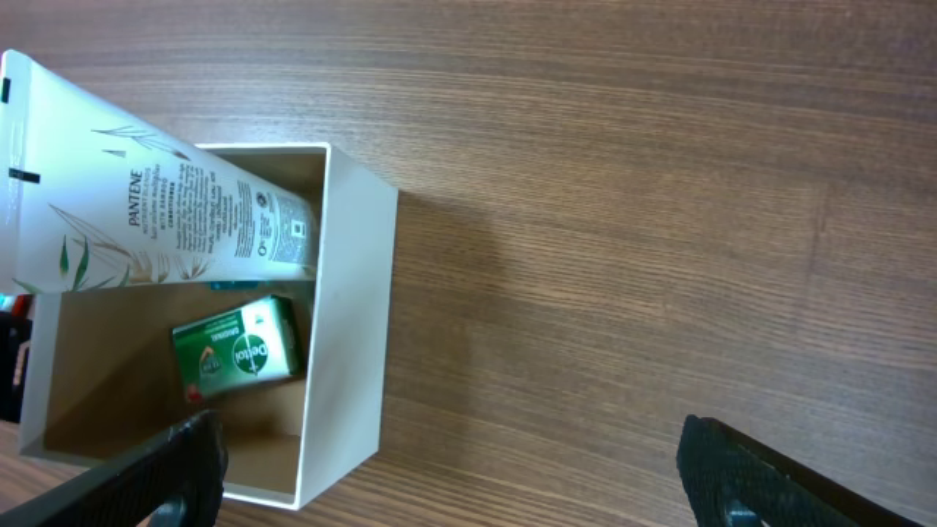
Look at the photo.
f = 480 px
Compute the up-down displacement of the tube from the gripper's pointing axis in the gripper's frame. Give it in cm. Up: 1.5cm.
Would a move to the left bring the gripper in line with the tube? Yes.
